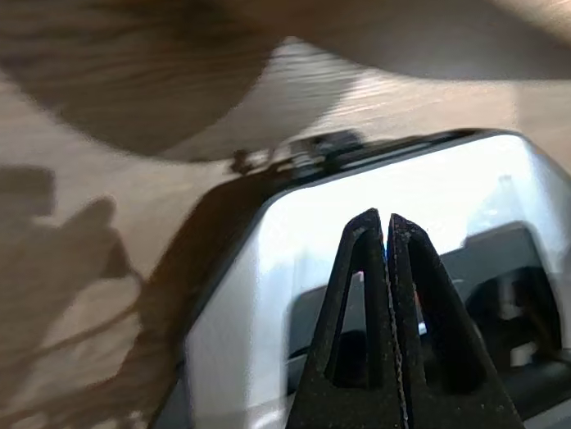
Q: How far away does the point at [172, 266] sit from the point where this was shot? Use cm. Leave out the unit.
A: 72.9
Q: How far do you reckon the point at [276, 158] is from the point at [172, 266]? Use cm. Leave out the unit.
A: 20.1
Q: I'd like the distance from the camera to the point at [521, 198]. Use cm. Leave out the unit.
A: 53.2
